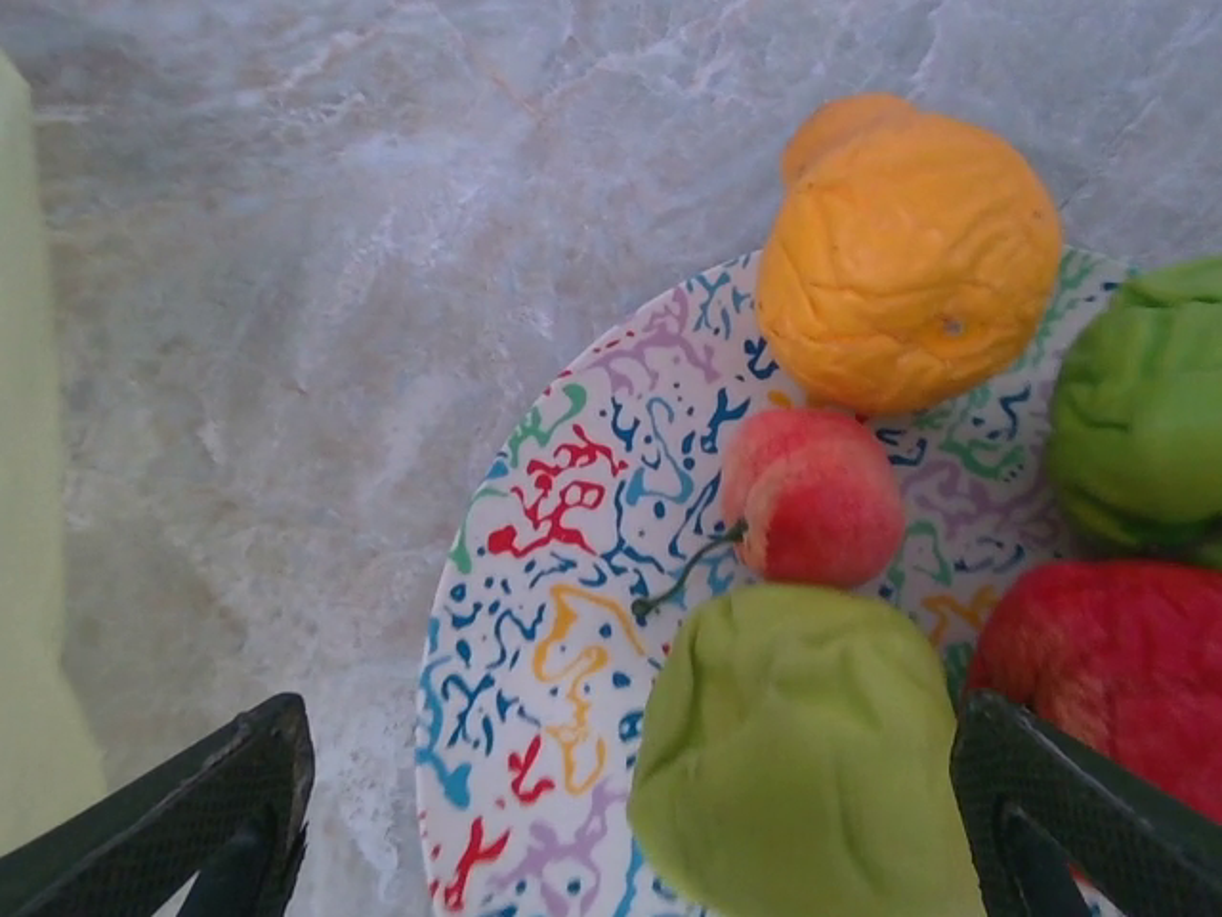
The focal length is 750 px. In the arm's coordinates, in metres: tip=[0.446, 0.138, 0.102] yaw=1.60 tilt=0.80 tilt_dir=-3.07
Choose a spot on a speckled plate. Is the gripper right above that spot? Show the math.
Speckled plate: pixel (573, 574)
Where the gripper would land: (645, 730)
Gap right in the image: about -0.018 m
Gap up in the image: about 0.037 m
Image right, in the arm's axes = (cos(yaw), sin(yaw)) = (cos(1.60), sin(1.60)) = (-0.029, 1.000)
Image up, in the arm's axes = (-sin(yaw), cos(yaw)) = (-1.000, -0.029)
Move = gap right * image right + gap up * image up = -0.018 * (-0.029, 1.000) + 0.037 * (-1.000, -0.029) = (-0.036, -0.019) m
Target = tip + move = (0.446, 0.138) + (-0.036, -0.019) = (0.410, 0.119) m
Length of the move = sqrt((-0.036)^2 + (-0.019)^2) = 0.041 m
Lined up (within 0.02 m)? 0.041 >= 0.02, so no
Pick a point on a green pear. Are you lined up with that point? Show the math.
Green pear: pixel (802, 763)
Where the gripper would land: (645, 730)
Gap right in the image: about 0.025 m
Gap up in the image: about -0.005 m
Image right, in the arm's axes = (cos(yaw), sin(yaw)) = (cos(1.60), sin(1.60)) = (-0.029, 1.000)
Image up, in the arm's axes = (-sin(yaw), cos(yaw)) = (-1.000, -0.029)
Move = gap right * image right + gap up * image up = 0.025 * (-0.029, 1.000) + (-0.005) * (-1.000, -0.029) = (0.004, 0.025) m
Target = tip + move = (0.446, 0.138) + (0.004, 0.025) = (0.450, 0.163) m
Length of the move = sqrt(0.004^2 + 0.025^2) = 0.025 m
Lined up (within 0.02 m)? 0.025 >= 0.02, so no
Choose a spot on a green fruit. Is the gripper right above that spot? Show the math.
Green fruit: pixel (1146, 409)
Where the gripper would land: (645, 730)
Gap right in the image: about 0.098 m
Gap up in the image: about 0.057 m
Image right, in the arm's axes = (cos(yaw), sin(yaw)) = (cos(1.60), sin(1.60)) = (-0.029, 1.000)
Image up, in the arm's axes = (-sin(yaw), cos(yaw)) = (-1.000, -0.029)
Move = gap right * image right + gap up * image up = 0.098 * (-0.029, 1.000) + 0.057 * (-1.000, -0.029) = (-0.060, 0.096) m
Target = tip + move = (0.446, 0.138) + (-0.060, 0.096) = (0.386, 0.234) m
Length of the move = sqrt((-0.060)^2 + 0.096^2) = 0.113 m
Lined up (within 0.02 m)? 0.113 >= 0.02, so no
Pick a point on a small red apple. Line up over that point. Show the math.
Small red apple: pixel (821, 501)
Where the gripper would land: (645, 730)
Gap right in the image: about 0.036 m
Gap up in the image: about 0.043 m
Image right, in the arm's axes = (cos(yaw), sin(yaw)) = (cos(1.60), sin(1.60)) = (-0.029, 1.000)
Image up, in the arm's axes = (-sin(yaw), cos(yaw)) = (-1.000, -0.029)
Move = gap right * image right + gap up * image up = 0.036 * (-0.029, 1.000) + 0.043 * (-1.000, -0.029) = (-0.044, 0.035) m
Target = tip + move = (0.446, 0.138) + (-0.044, 0.035) = (0.402, 0.173) m
Length of the move = sqrt((-0.044)^2 + 0.035^2) = 0.056 m
Lined up already (within 0.02 m)? 0.056 >= 0.02, so no
